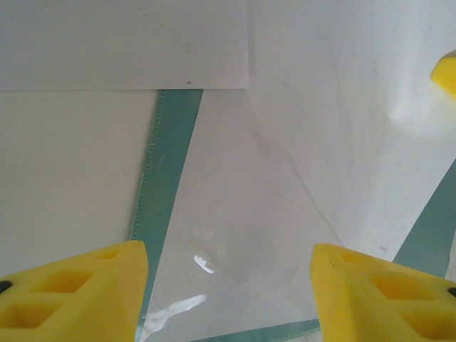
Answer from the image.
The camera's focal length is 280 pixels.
On which side should I place a label so it stays clear of the papers near (320, 107), right or left? Left.
Pushed sideways the short way to the frame's border, which border does the papers near (320, 107) hit, right or left? Right.
